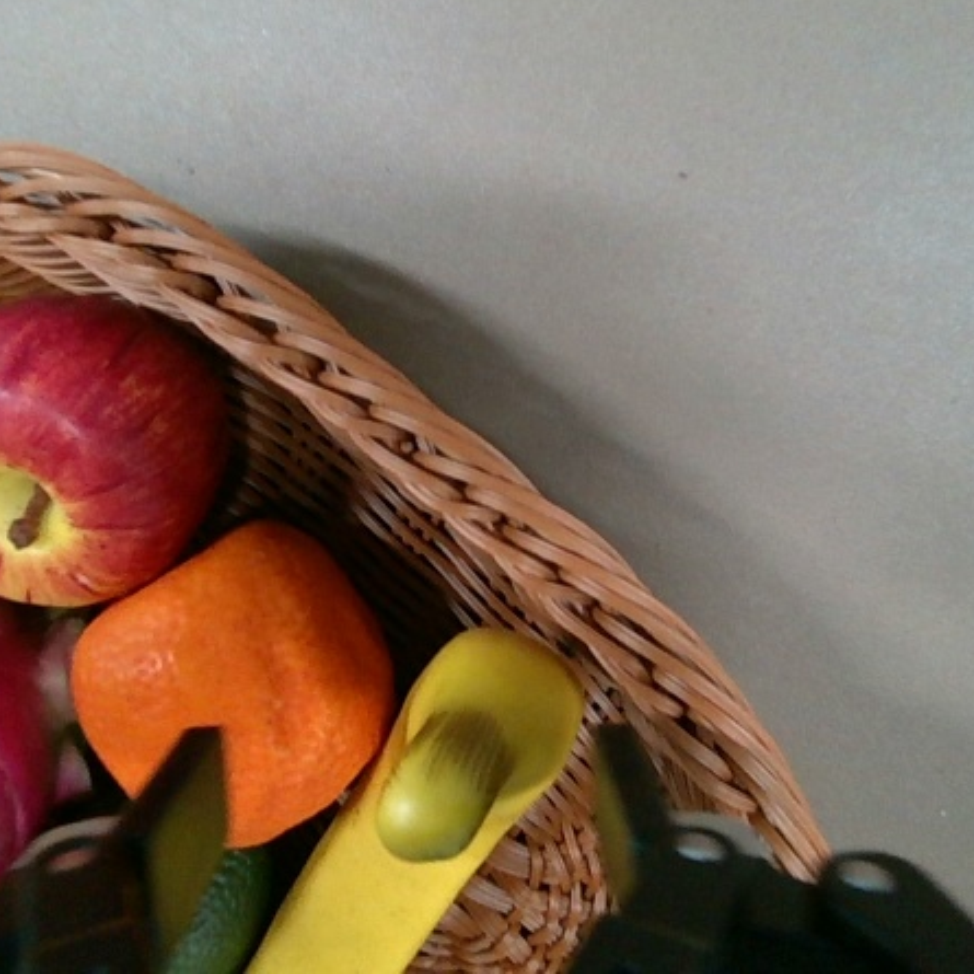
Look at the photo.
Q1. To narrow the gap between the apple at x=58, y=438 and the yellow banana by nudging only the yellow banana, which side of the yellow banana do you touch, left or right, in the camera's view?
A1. right

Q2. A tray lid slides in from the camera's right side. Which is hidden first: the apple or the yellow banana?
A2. the yellow banana

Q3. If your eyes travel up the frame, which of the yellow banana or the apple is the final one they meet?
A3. the apple

